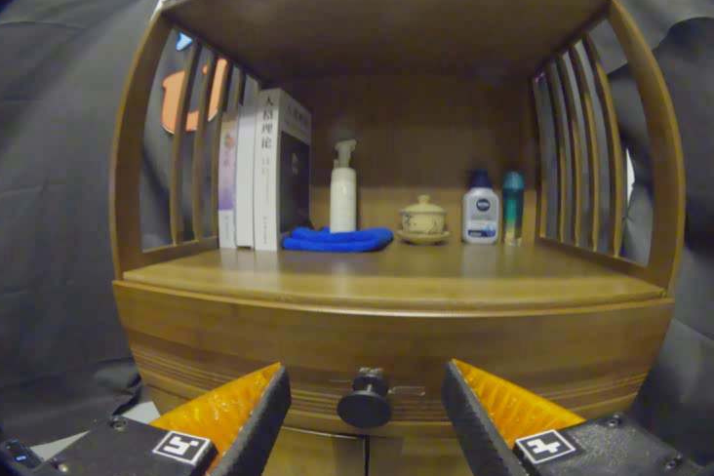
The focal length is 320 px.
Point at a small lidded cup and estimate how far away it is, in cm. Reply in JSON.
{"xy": [422, 218], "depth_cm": 46.8}
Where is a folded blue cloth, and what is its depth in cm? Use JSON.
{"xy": [337, 239], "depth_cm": 42.7}
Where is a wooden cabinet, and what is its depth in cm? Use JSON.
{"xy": [197, 346], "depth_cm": 22.5}
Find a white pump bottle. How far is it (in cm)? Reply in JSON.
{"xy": [343, 190], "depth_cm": 50.7}
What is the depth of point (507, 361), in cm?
19.9
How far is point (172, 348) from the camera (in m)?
0.229
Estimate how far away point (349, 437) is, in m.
0.217
